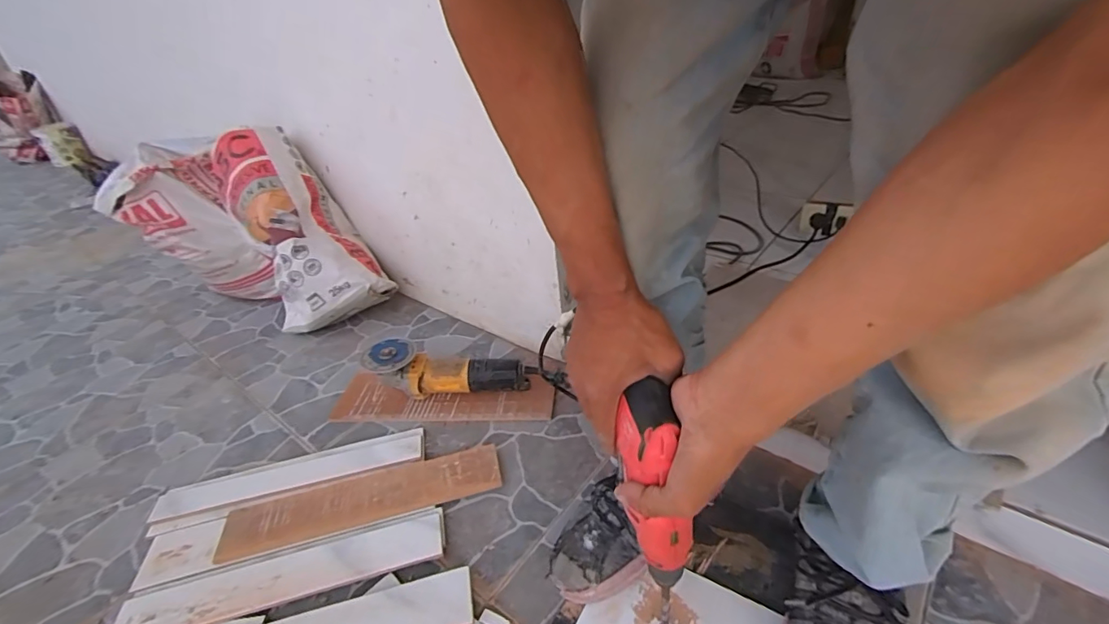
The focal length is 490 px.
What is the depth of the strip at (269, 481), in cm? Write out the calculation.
Opposite edges: (152, 507), (423, 442)
Physical size ≈ 43.8 cm
Size in pixels = sqrt((423 - 152)^2 + (507 - 442)^2) = 279 px
Distance = focal length * physical size / size in pixels = 490 * 43.8 / 279 = 76.9 cm
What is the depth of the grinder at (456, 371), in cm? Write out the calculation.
Opposite edges: (362, 359), (528, 389)
Physical size ≈ 29.9 cm
Size in pixels = sqrt((528 - 362)^2 + (389 - 359)^2) = 169 px
Distance = focal length * physical size / size in pixels = 490 * 29.9 / 169 = 86.7 cm
